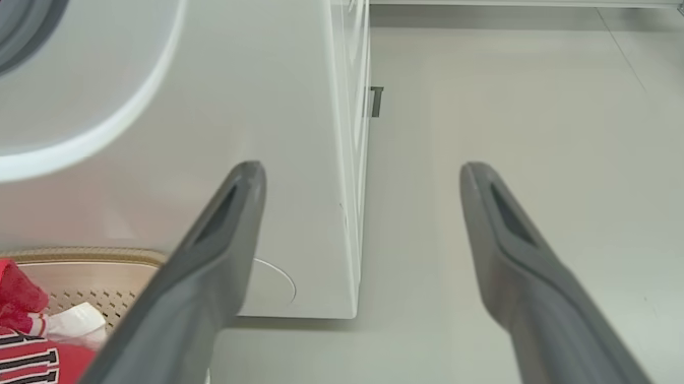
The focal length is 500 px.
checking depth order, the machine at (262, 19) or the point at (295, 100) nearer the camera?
machine at (262, 19)

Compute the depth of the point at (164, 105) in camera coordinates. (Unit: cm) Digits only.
29.1

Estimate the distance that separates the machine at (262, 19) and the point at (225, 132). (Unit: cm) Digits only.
8.4

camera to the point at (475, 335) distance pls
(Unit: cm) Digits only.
48.1

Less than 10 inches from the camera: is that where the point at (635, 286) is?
no

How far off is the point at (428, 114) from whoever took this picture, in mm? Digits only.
706

